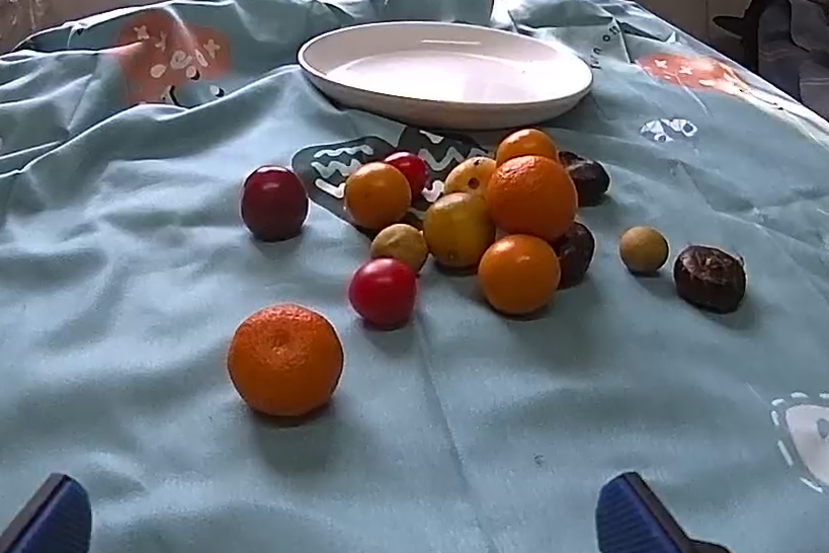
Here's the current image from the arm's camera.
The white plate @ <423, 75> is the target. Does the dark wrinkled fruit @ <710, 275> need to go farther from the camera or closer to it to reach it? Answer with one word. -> farther
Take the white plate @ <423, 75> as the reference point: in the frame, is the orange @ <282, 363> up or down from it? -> down
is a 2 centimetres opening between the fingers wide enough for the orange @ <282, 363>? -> no
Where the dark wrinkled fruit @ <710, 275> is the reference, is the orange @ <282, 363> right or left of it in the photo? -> left
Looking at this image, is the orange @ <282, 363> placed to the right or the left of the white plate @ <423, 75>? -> left
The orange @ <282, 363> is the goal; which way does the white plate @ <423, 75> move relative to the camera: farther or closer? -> closer
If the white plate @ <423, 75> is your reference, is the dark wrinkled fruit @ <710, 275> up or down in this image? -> down
